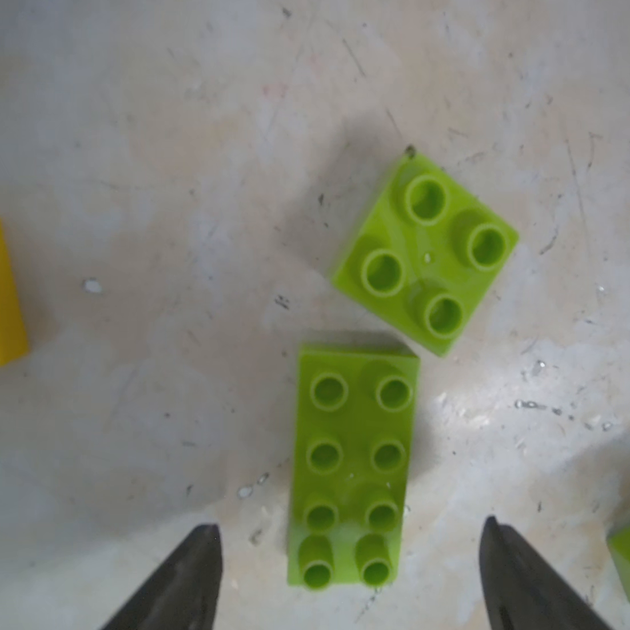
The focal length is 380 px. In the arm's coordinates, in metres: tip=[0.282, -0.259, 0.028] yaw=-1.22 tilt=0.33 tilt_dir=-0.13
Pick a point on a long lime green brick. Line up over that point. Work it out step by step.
Long lime green brick: pixel (357, 386)
Going straight down, the gripper lands at: (340, 524)
Gap right in the image ≈ 0.004 m
Gap up in the image ≈ 0.035 m
Image right, in the arm's axes = (cos(yaw), sin(yaw)) = (cos(-1.22), sin(-1.22)) = (0.344, -0.939)
Image up, in the arm's axes = (-sin(yaw), cos(yaw)) = (0.939, 0.344)
Move = gap right × image right + gap up × image up = 0.004 × (0.344, -0.939) + 0.035 × (0.939, 0.344) = (0.034, 0.008) m
New position = tip + move = (0.282, -0.259) + (0.034, 0.008) = (0.316, -0.251) m
Distance to move = √(0.034² + 0.008²) = 0.035 m
Lined up before the move (within 0.02 m)? 0.035 ≥ 0.02, so no
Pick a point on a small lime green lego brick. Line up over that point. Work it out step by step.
Small lime green lego brick: pixel (430, 247)
Going straight down, the gripper lands at: (340, 524)
Gap right in the image ≈ 0.018 m
Gap up in the image ≈ 0.066 m
Image right, in the arm's axes = (cos(yaw), sin(yaw)) = (cos(-1.22), sin(-1.22)) = (0.344, -0.939)
Image up, in the arm's axes = (-sin(yaw), cos(yaw)) = (0.939, 0.344)
Move = gap right × image right + gap up × image up = 0.018 × (0.344, -0.939) + 0.066 × (0.939, 0.344) = (0.068, 0.006) m
New position = tip + move = (0.282, -0.259) + (0.068, 0.006) = (0.350, -0.253) m
Distance to move = √(0.068² + 0.006²) = 0.068 m
Lined up before the move (within 0.02 m)? 0.068 ≥ 0.02, so no
